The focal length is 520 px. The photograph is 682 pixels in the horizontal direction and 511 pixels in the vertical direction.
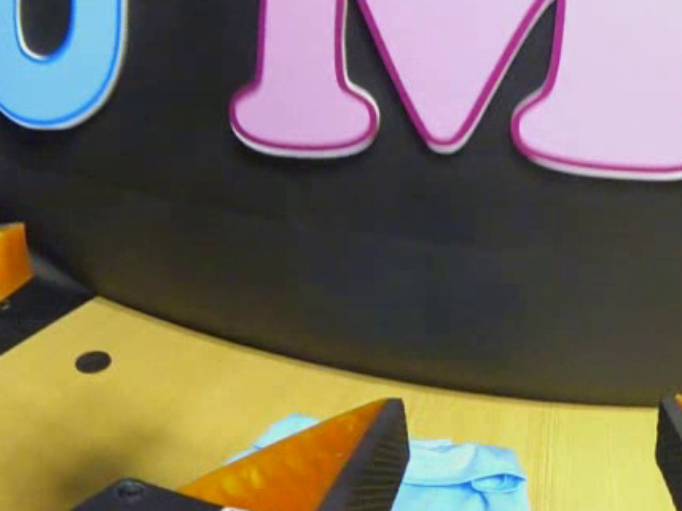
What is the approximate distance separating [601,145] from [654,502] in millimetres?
352

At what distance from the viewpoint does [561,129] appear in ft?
0.95

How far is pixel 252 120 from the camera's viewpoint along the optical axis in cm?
36.7

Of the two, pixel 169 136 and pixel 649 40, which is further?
pixel 169 136

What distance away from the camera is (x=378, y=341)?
0.50m

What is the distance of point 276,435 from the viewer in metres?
0.49

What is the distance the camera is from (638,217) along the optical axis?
30.5 centimetres

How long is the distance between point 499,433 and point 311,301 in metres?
0.23

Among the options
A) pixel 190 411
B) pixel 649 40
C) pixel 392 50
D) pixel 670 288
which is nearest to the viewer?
pixel 649 40

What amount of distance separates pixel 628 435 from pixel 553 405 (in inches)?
3.53

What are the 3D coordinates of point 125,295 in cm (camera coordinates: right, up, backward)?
(-31.3, -7.2, -67.7)

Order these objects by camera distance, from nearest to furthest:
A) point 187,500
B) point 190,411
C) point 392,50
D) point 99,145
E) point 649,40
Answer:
point 187,500
point 649,40
point 392,50
point 99,145
point 190,411

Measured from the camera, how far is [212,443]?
0.49 meters

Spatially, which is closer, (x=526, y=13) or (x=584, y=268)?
(x=526, y=13)

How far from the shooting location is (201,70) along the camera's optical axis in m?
0.36

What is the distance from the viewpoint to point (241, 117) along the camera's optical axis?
14.57 inches

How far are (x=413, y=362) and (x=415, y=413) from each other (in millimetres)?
66

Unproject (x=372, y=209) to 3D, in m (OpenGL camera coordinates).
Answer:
(0.023, 0.039, -0.382)

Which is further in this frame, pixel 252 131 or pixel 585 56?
pixel 252 131

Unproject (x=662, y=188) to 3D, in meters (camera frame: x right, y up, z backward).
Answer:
(0.211, 0.047, -0.286)

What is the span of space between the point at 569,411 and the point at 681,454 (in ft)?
1.38

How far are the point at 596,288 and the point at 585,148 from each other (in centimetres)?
13.5

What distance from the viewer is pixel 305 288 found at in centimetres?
48.1
